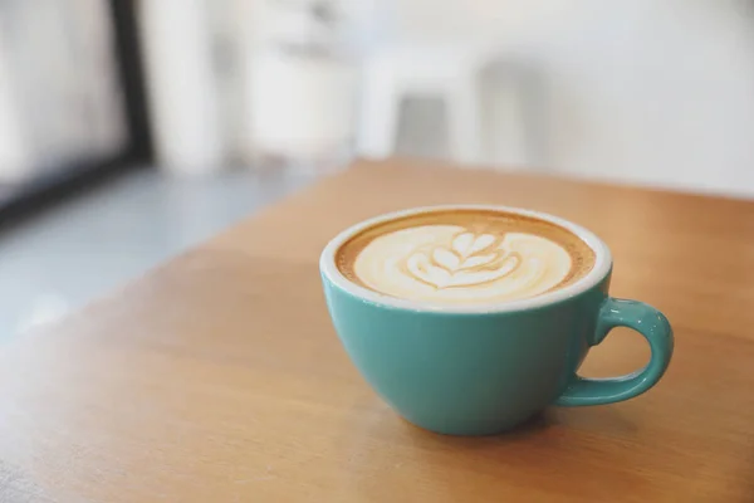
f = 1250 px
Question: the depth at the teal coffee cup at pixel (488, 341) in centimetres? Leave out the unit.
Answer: 42.3

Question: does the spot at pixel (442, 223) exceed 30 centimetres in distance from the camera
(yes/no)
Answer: Yes.

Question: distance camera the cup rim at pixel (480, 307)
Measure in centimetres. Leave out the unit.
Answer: 42.0

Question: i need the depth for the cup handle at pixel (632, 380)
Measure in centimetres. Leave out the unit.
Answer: 45.1

